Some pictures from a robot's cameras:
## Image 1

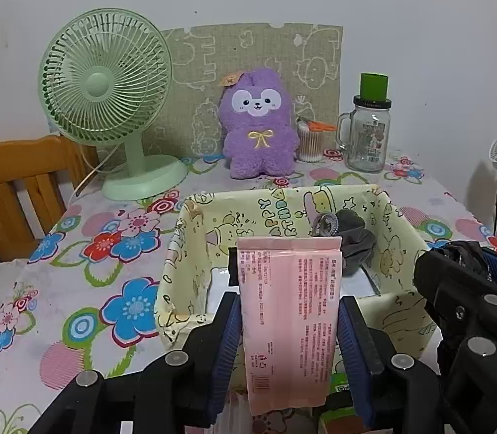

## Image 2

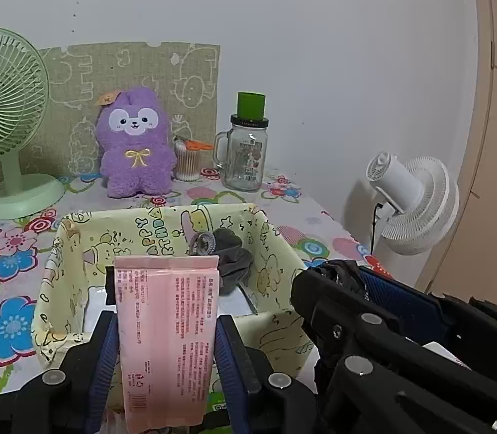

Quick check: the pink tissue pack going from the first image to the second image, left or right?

Left.

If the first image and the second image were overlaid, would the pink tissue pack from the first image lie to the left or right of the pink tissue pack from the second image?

Right.

